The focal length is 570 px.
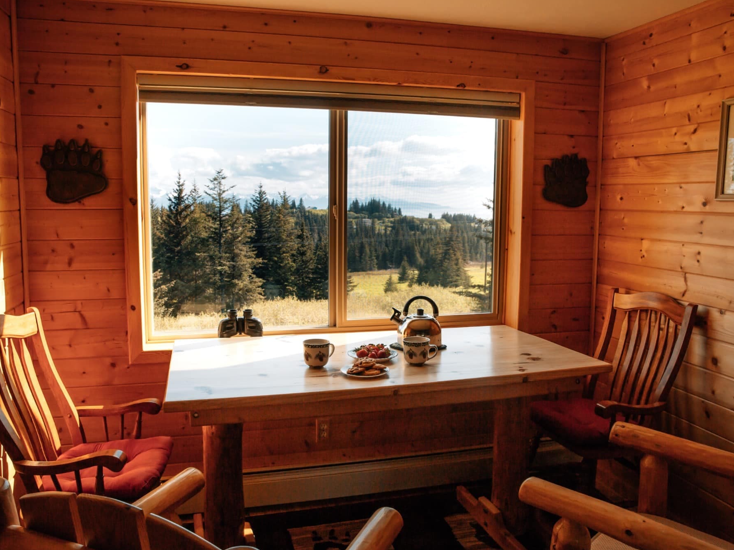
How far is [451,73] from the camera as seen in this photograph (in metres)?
2.97

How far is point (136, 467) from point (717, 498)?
242 centimetres

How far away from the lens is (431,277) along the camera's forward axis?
3.26 meters

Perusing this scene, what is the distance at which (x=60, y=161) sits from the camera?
2546 millimetres

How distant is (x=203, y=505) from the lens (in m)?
2.80

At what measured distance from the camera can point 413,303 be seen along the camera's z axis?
10.7ft

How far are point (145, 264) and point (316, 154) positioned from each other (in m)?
1.03

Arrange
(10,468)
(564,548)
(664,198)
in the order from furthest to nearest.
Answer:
(664,198), (10,468), (564,548)

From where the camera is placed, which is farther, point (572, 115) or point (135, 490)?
point (572, 115)

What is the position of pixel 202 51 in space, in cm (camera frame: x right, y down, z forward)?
(-77, -104, 266)

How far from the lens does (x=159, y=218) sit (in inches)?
112

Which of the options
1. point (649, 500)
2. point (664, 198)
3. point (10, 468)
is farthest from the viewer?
point (664, 198)

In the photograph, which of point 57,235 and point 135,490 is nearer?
point 135,490

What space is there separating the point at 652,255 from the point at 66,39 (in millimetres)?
2956

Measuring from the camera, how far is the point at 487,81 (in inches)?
118

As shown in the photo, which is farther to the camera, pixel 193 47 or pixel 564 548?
pixel 193 47

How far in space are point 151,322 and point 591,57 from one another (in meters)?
2.76

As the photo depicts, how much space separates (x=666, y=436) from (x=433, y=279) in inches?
64.9

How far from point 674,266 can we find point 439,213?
3.96ft

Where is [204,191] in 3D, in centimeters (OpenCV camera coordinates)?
(-82, -42, 288)

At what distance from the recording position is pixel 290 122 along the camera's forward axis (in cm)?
294

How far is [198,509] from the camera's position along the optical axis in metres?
2.81

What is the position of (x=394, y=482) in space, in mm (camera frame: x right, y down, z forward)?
(147, 1102, 3055)
